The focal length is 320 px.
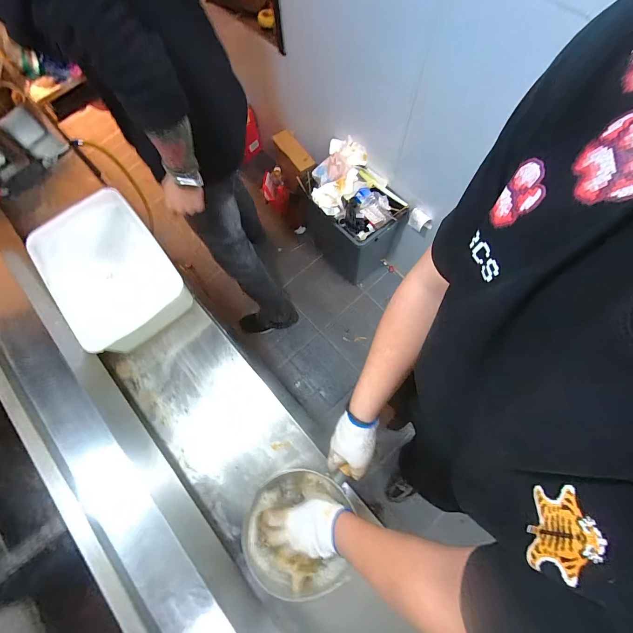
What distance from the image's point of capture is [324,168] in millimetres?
1190

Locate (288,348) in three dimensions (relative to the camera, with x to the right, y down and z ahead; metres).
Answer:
(-0.129, 0.148, 1.499)

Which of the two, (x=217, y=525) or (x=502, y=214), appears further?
(x=217, y=525)

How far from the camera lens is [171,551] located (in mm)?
486

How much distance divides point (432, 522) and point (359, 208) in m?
1.23

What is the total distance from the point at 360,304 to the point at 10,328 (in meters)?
1.22

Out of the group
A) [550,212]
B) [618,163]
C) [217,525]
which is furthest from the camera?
[217,525]

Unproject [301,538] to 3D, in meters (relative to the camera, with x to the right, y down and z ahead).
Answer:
(-0.025, 0.381, 0.555)

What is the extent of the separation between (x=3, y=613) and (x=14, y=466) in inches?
9.94

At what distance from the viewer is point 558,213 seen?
238 mm

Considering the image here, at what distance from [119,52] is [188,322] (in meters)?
0.51

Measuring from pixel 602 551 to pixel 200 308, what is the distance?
761mm

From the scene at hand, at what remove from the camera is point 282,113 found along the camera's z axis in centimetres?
157.6

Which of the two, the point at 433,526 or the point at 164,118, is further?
the point at 433,526

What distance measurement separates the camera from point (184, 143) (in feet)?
1.99

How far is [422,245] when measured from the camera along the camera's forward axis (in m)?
1.25

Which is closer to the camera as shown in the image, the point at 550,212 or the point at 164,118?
the point at 550,212

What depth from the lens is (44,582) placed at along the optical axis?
1.861 feet

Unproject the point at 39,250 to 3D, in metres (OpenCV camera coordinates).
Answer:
(-0.613, -0.147, 0.714)

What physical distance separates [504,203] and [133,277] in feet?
2.34

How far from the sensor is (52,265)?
2.333ft

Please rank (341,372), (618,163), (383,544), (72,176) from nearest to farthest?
(618,163) → (383,544) → (72,176) → (341,372)

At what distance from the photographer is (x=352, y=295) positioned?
155.2 cm
